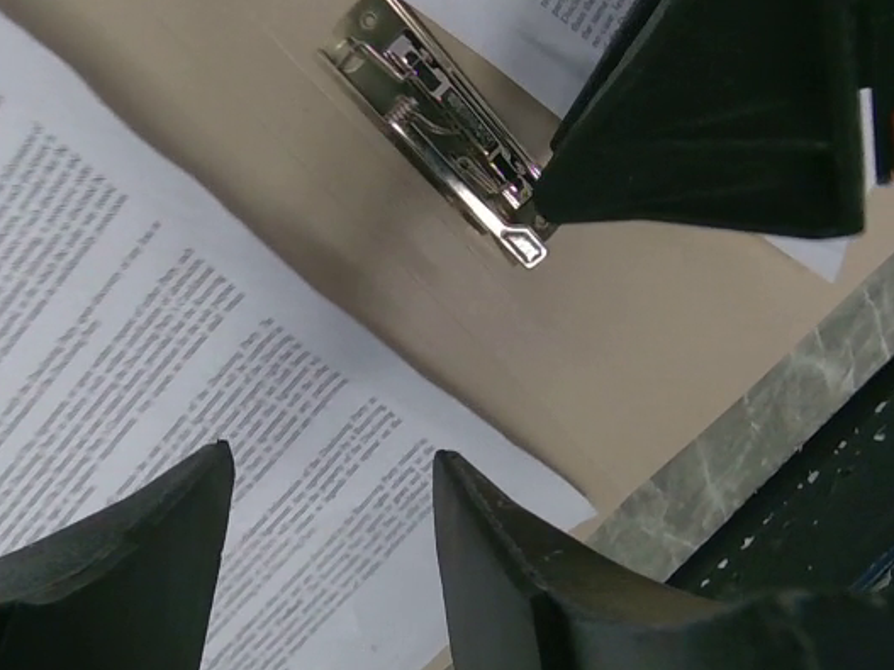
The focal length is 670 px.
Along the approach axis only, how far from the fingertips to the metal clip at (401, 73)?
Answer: 13.1 cm
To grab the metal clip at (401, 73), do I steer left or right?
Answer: right
